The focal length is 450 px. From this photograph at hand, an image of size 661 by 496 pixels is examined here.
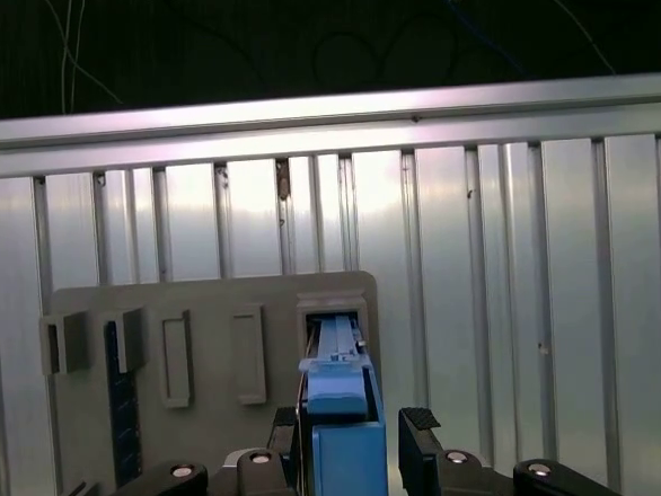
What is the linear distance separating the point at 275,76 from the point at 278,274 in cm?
86.8

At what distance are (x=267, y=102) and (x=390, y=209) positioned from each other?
0.10 metres

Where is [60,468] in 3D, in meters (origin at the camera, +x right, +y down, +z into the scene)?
(-0.177, 0.145, 0.285)

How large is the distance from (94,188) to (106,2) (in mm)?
1007

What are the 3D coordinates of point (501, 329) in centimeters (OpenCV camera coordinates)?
(10.9, 5.2, 28.5)

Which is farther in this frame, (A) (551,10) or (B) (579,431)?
(A) (551,10)

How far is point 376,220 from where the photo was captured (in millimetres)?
285

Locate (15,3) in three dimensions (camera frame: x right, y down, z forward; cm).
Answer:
(-77.6, -60.2, 108.3)

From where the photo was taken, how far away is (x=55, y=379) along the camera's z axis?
280 mm

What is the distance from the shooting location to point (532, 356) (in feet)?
0.94

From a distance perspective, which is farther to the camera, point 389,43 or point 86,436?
point 389,43

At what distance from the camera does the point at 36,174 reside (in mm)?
286

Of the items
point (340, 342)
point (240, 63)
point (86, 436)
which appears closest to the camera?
point (340, 342)

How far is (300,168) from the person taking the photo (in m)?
0.29

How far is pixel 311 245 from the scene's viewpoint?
285mm

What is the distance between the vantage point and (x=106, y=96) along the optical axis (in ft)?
3.42

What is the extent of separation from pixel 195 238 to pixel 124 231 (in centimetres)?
4.7

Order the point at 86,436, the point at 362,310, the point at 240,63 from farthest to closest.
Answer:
the point at 240,63 → the point at 86,436 → the point at 362,310

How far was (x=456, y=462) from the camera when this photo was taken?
10.7 cm

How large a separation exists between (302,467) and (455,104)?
0.765 ft

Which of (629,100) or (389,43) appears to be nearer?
(629,100)

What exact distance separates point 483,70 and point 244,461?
1.11m

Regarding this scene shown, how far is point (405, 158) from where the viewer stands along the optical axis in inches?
11.35
